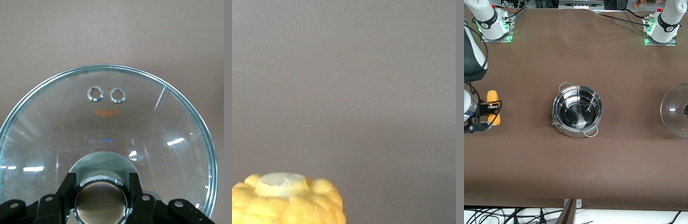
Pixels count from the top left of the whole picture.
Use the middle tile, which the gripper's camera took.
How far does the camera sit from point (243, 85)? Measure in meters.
0.359

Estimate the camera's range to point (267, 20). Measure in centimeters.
35.0

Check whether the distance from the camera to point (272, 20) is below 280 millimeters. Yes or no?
No.

